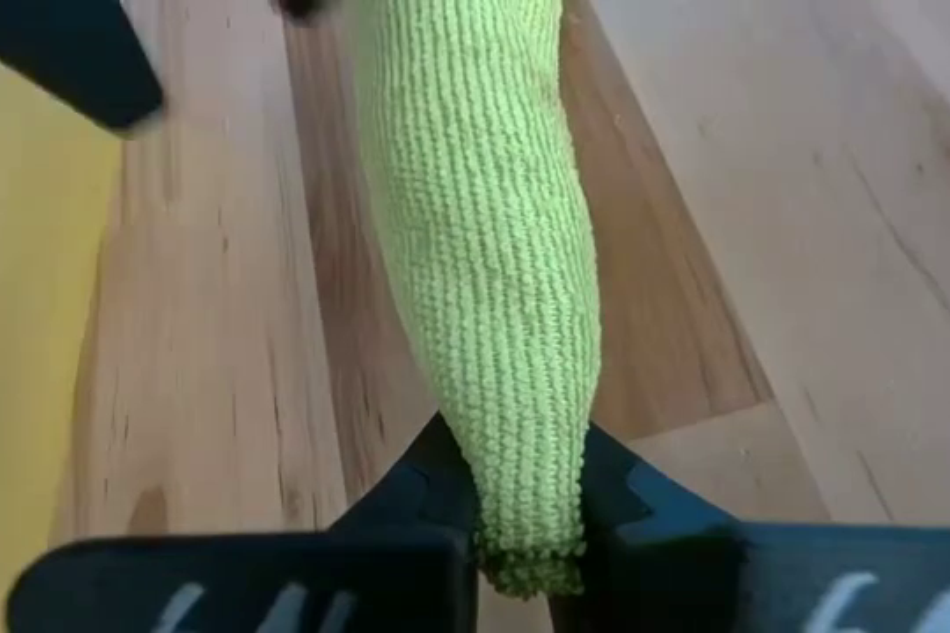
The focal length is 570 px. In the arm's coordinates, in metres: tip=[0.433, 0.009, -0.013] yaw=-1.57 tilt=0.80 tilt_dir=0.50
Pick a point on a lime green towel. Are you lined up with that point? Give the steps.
Lime green towel: pixel (488, 264)
Spot straight below the gripper: (506, 415)
Gap right in the picture ≈ 0.013 m, ignoring height (the point only appears left of the landing spot because of the viewpoint)
Gap up in the picture ≈ 0.014 m
Picture right, in the arm's axes = (cos(yaw), sin(yaw)) = (cos(-1.57), sin(-1.57)) = (0.001, -1.000)
Picture up, in the arm's axes = (-sin(yaw), cos(yaw)) = (1.000, 0.001)
Move = gap right × picture right + gap up × picture up = 0.013 × (0.001, -1.000) + 0.014 × (1.000, 0.001) = (0.014, -0.013) m
Target = tip + move = (0.433, 0.009) + (0.014, -0.013) = (0.447, -0.004) m
Length of the move = √(0.014² + (-0.013)²) = 0.019 m
Lined up (within 0.02 m)? 0.019 < 0.02, so yes
